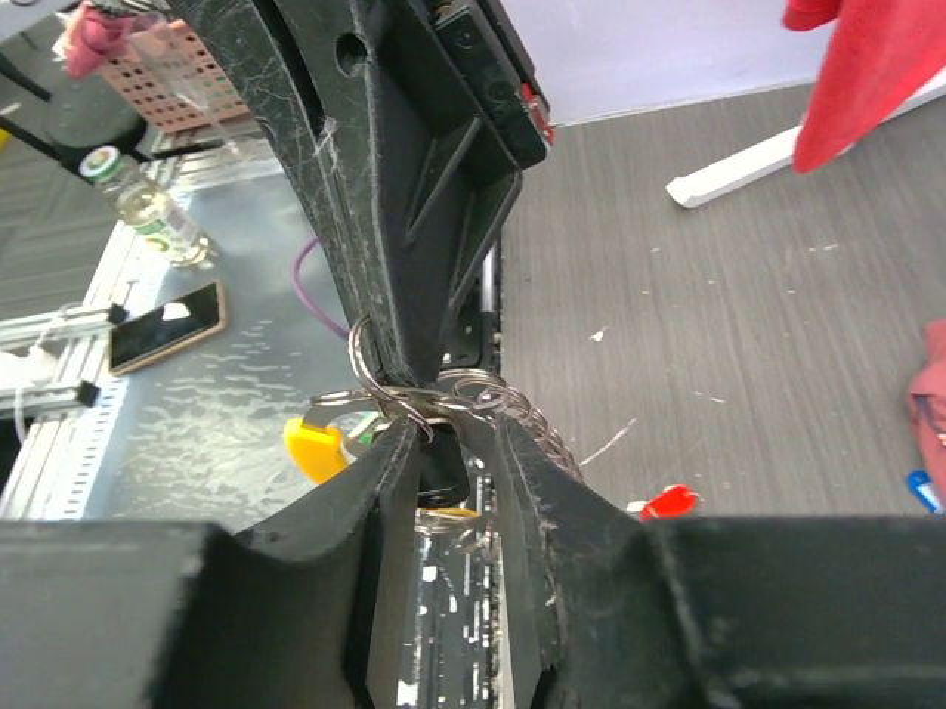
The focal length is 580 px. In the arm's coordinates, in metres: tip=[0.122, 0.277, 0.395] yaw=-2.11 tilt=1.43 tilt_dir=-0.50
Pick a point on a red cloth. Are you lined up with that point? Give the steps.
Red cloth: pixel (889, 43)
Where the gripper would land if lowered vertically: (456, 430)
Error right in the picture ~ 0.252 m
Error up in the picture ~ 0.306 m
Picture right, in the arm's axes = (cos(yaw), sin(yaw)) = (cos(-2.11), sin(-2.11)) = (-0.513, -0.858)
Picture up, in the arm's axes = (-sin(yaw), cos(yaw)) = (0.858, -0.513)
Move = error right * picture right + error up * picture up = 0.252 * (-0.513, -0.858) + 0.306 * (0.858, -0.513) = (0.133, -0.373) m
Goal = tip + move = (0.122, 0.277) + (0.133, -0.373) = (0.255, -0.096) m
Distance to move = sqrt(0.133**2 + (-0.373)**2) = 0.396 m
Lined up (within 0.02 m)? 0.396 >= 0.02, so no
